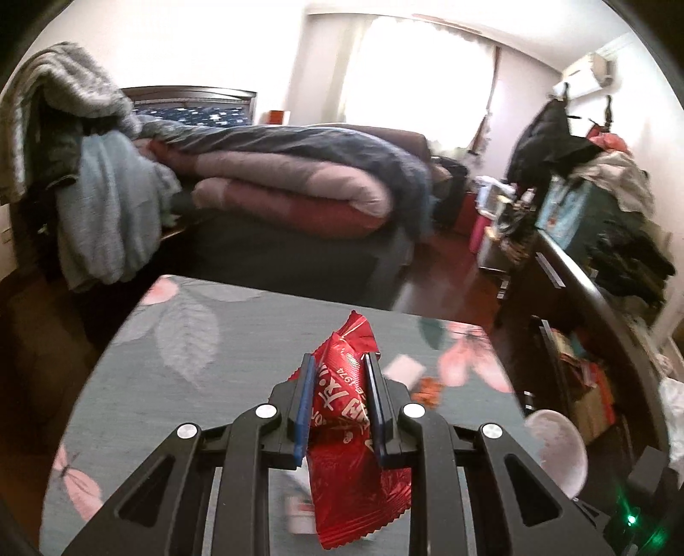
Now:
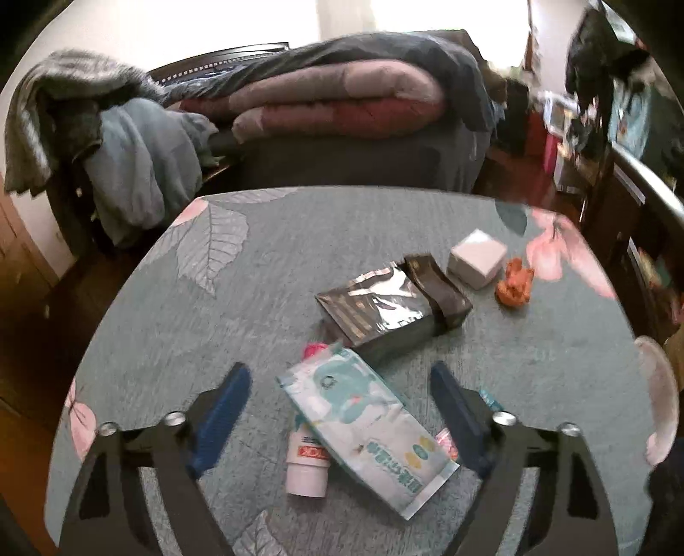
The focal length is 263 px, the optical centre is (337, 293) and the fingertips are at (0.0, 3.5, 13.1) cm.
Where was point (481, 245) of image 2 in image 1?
[404, 367]
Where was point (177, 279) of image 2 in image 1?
[162, 369]
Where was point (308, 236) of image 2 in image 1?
[273, 347]
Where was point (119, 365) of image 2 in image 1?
[119, 443]
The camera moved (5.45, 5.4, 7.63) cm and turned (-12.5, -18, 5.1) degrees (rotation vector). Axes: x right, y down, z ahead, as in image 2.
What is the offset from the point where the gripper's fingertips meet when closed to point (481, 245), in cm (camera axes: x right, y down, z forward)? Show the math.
Same point in image 1: (404, 367)
Lens distortion: too large to triangulate
Estimated depth ~ 19.5 cm
Right of the camera ~ 12.1 cm
Down from the camera ~ -4.1 cm
Offset = (right, down, depth) - fingertips = (12.1, -4.1, 19.5) - (0.0, 3.5, 13.1) = (12.1, -7.6, 6.4) cm
Between the fingers? no
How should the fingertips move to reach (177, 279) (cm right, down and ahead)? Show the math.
Same point in image 1: (162, 369)
Lens distortion: too large to triangulate
Estimated depth ~ 23.0 cm
Right of the camera ~ -16.2 cm
Down from the camera ~ -1.4 cm
Offset = (right, down, depth) - fingertips = (-16.2, -1.4, 23.0) - (0.0, 3.5, 13.1) = (-16.2, -4.9, 9.9) cm
Between the fingers? no
